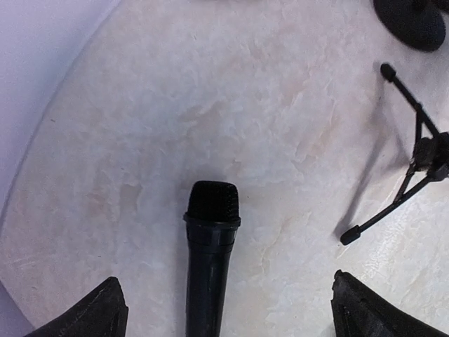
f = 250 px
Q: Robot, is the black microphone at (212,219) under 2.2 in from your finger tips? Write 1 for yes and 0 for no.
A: 0
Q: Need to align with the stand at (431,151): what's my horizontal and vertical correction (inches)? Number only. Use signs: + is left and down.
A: [-6.4, -1.3]
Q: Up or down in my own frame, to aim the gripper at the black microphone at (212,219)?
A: down
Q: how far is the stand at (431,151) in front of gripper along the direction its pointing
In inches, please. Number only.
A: 3.0
